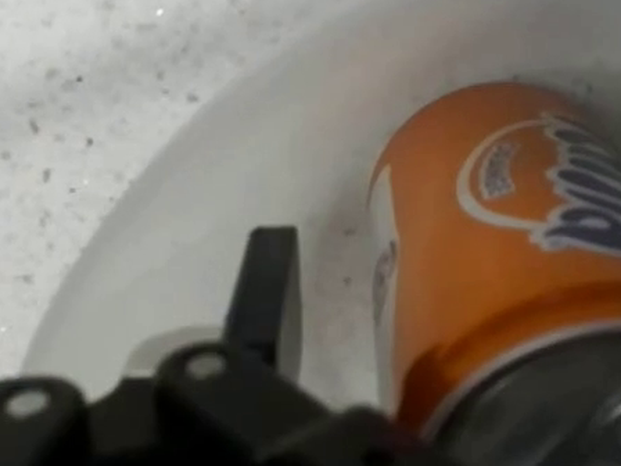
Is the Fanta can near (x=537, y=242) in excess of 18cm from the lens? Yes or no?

No.

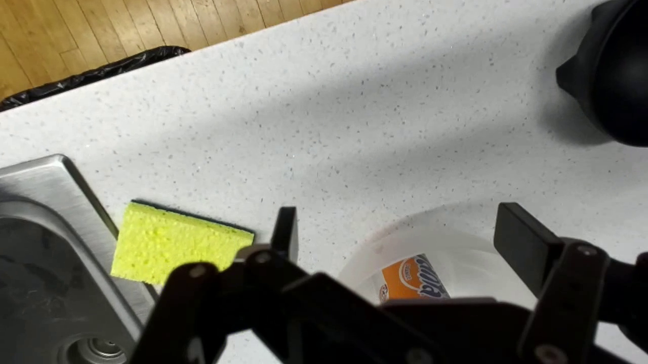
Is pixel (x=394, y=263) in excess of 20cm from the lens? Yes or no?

Yes.

